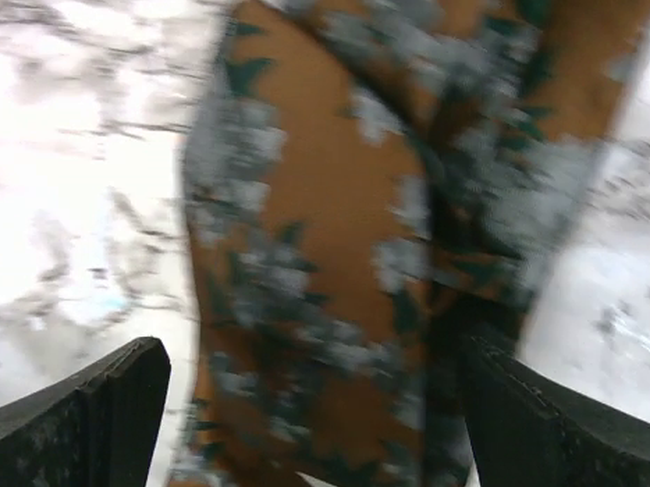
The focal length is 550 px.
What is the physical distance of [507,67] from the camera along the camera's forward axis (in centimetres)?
15.6

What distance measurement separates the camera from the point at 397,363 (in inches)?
5.81

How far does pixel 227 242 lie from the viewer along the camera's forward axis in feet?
0.491

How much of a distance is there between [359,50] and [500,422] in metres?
0.088

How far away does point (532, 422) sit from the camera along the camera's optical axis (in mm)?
91

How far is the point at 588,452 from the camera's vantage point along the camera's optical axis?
7.1cm

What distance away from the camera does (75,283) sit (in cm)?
23.3

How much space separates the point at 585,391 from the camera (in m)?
0.179

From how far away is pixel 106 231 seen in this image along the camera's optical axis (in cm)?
22.2

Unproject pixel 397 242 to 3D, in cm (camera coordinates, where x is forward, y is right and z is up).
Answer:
(13.6, 1.8, 0.0)

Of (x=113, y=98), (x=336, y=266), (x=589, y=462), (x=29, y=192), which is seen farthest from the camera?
(x=29, y=192)

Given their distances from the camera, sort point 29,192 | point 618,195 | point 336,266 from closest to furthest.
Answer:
point 336,266 < point 618,195 < point 29,192

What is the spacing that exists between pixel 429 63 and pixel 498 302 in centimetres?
8.5

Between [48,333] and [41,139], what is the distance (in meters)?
0.086

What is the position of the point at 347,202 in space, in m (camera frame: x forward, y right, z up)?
(0.135, 0.005, 0.010)

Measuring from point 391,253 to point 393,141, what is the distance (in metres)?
0.027

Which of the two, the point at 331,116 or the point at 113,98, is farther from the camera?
the point at 113,98

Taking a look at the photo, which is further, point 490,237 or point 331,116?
point 490,237

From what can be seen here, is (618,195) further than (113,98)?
No

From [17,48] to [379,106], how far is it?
16.4 cm

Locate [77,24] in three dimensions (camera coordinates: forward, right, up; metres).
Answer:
(0.206, -0.092, 0.081)

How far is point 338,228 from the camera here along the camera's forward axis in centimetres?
13.7

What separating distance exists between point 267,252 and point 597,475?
96 millimetres
